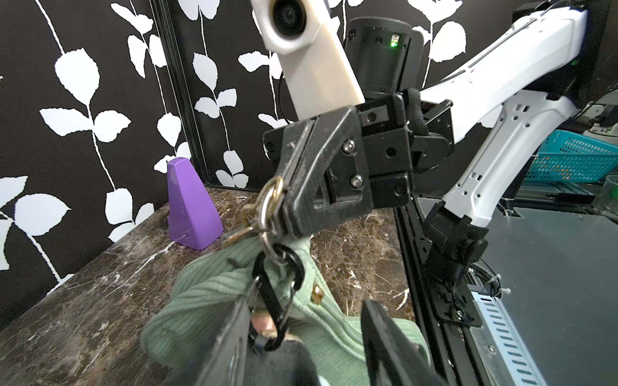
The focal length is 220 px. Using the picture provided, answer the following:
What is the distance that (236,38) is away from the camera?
624mm

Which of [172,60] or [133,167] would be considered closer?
[133,167]

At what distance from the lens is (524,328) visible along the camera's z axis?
1.190 feet

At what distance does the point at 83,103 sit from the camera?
0.479m

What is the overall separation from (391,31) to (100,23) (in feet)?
2.187

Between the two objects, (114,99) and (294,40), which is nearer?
(294,40)

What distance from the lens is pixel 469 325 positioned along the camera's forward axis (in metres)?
0.362

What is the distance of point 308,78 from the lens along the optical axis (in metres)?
0.144

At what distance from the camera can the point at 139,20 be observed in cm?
57.9

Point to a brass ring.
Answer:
(263,202)

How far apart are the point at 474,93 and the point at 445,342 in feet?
1.161

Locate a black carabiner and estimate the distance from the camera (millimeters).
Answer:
[269, 297], 89 millimeters

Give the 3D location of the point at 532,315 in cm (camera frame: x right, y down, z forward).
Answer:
(40.3, 21.2, 38.0)

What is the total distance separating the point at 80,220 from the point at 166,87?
1.375 feet

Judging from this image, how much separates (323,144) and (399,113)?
0.200ft

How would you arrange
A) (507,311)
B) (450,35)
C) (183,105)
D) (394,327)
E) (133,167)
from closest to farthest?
(394,327) < (507,311) < (450,35) < (133,167) < (183,105)

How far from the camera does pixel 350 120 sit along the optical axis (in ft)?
0.403

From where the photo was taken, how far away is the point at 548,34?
0.224m

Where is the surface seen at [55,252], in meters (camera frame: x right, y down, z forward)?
(-0.520, 0.129, 0.453)
